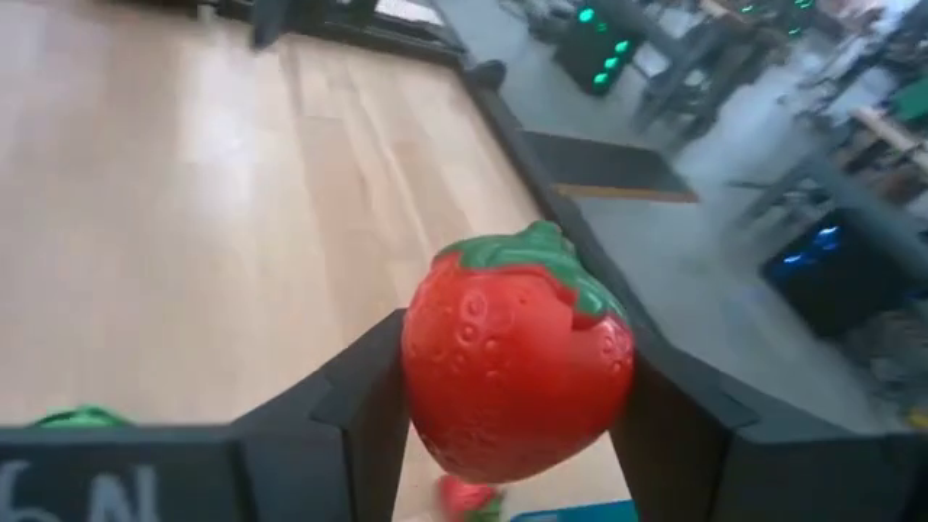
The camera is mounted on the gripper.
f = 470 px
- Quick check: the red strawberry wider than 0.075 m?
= no
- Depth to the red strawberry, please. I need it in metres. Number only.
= 0.076
